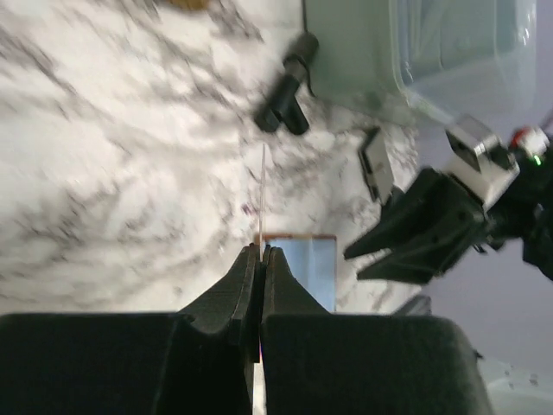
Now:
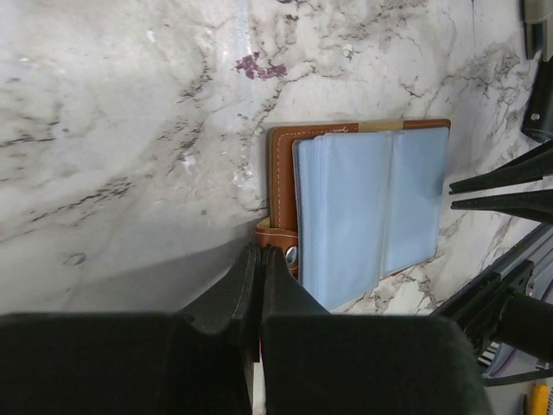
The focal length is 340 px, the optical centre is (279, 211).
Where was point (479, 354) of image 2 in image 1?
hidden
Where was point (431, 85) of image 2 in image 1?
[323, 216]
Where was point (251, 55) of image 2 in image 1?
[246, 204]
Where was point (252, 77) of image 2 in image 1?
[246, 213]
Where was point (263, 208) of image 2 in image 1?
hidden
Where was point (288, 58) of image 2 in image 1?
[260, 205]
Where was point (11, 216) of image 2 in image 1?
[161, 268]
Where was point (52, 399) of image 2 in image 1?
on the gripper
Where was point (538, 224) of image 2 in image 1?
[402, 305]
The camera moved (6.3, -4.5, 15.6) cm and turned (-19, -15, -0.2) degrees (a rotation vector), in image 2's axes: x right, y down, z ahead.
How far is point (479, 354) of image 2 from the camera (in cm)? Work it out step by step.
Same point in image 1: hidden, so can't triangulate
Estimated depth ≈ 38.4 cm
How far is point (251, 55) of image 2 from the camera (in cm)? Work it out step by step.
Same point in image 1: (246, 204)
Lens distortion: small
With the camera's turn undone = (246, 204) rotated by (19, 15, 0.2) degrees = (338, 85)
Shift in x = 338 - 251 = 87 px
Pixels from centre = 338 - 279 = 59 px
Depth = (focal length * move right - pixels from centre * move ahead) / shift = (340 * 6.3 - 59 * 15.6) / 87 = (2142 - 920.4) / 87 = 1221.6 / 87 = 14.0 cm
